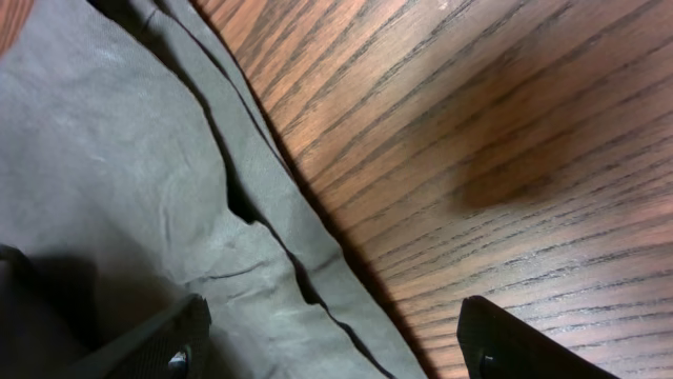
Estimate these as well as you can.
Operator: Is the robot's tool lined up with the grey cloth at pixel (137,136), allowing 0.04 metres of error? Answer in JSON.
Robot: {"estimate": false}
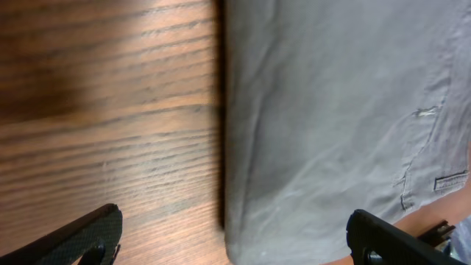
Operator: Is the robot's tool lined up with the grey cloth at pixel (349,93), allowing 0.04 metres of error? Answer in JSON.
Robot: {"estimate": false}
